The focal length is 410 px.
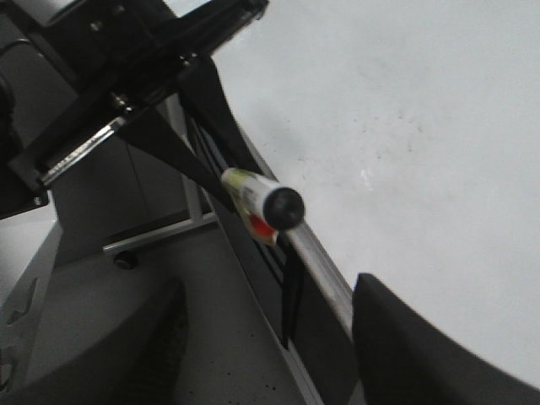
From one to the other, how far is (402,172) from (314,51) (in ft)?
0.499

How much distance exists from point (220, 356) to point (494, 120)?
1023 mm

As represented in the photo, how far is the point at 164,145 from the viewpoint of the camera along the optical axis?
0.707ft

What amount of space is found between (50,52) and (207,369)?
1061mm

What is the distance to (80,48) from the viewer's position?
0.196m

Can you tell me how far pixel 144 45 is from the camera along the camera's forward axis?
19.4 cm

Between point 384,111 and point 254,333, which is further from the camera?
point 254,333

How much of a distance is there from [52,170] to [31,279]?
0.290m

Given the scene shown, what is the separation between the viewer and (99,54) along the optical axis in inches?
7.71

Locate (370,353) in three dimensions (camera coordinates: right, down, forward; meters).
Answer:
(0.022, 0.037, 0.096)

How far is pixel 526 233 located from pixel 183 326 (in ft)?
0.668

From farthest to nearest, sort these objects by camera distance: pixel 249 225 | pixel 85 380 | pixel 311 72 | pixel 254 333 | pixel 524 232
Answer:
pixel 254 333 → pixel 311 72 → pixel 524 232 → pixel 249 225 → pixel 85 380

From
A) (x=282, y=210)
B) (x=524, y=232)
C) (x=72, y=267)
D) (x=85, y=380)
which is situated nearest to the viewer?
(x=85, y=380)

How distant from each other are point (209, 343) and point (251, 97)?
903mm

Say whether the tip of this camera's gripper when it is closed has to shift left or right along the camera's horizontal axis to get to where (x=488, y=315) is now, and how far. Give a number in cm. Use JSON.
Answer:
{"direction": "right", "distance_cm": 11.8}

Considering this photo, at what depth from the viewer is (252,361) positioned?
106.8cm

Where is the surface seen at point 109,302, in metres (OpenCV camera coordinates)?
(-0.529, 0.351, 1.341)

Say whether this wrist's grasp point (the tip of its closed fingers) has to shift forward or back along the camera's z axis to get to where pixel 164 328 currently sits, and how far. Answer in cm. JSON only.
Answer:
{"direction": "back", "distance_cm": 3.0}

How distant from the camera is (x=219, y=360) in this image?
1110mm

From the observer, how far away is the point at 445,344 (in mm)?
77

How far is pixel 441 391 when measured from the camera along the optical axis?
0.061 metres

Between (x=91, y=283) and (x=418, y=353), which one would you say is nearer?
(x=418, y=353)

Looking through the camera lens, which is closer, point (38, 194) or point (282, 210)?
point (282, 210)

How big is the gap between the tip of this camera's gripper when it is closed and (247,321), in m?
1.057

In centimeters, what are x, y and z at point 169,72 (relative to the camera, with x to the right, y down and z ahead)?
(-5.1, -6.0, 20.5)

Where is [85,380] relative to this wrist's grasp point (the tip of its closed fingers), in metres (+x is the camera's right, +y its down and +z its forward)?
(-0.030, -0.003, -0.052)

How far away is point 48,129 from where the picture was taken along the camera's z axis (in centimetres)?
20.4
